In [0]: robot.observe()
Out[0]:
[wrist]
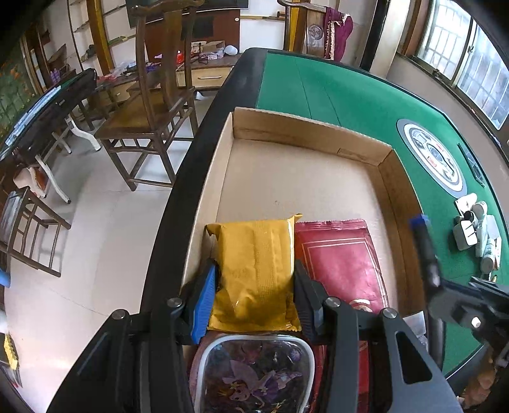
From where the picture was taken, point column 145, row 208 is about 103.1 centimetres away.
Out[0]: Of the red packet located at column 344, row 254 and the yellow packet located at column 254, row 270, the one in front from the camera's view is the yellow packet.
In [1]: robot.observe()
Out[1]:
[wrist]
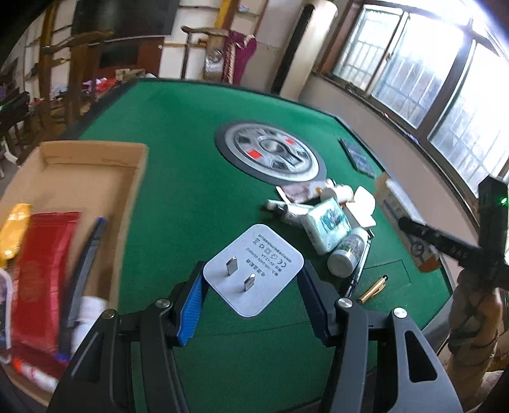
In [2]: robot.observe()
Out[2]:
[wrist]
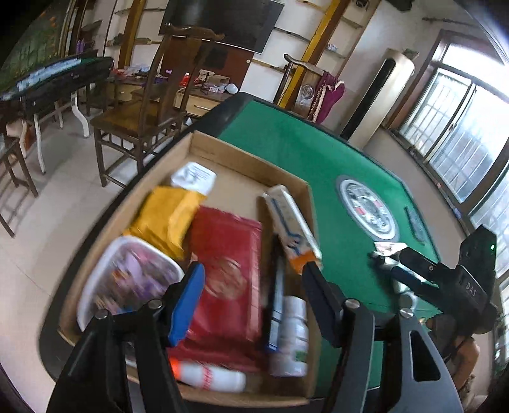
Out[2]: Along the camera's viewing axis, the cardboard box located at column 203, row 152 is 29.6 centimetres out.
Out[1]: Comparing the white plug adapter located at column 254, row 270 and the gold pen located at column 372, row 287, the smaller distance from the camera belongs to the white plug adapter.
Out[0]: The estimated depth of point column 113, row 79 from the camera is 138.5 centimetres.
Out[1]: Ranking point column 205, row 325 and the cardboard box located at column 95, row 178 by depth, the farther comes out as the cardboard box located at column 95, row 178.
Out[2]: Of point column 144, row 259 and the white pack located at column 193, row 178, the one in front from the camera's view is point column 144, row 259.
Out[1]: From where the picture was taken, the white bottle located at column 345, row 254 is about 19.8 centimetres away.
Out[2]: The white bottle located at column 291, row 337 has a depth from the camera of 14.4 centimetres.
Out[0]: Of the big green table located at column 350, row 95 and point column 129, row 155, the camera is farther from point column 129, row 155.
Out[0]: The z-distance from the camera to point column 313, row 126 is 19.2 centimetres.
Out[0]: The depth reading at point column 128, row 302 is 78.5 centimetres.
